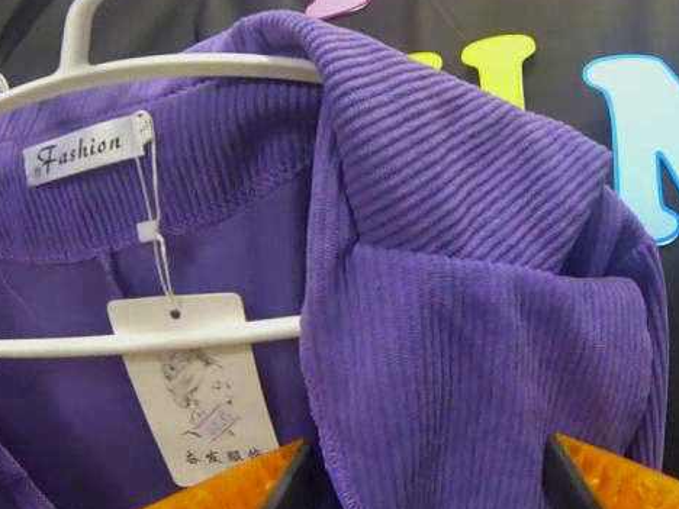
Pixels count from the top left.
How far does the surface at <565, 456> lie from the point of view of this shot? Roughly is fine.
Around 11 centimetres.
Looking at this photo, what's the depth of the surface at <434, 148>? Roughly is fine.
Around 12 centimetres.
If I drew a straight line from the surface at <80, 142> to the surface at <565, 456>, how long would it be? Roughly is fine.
Around 19 centimetres.
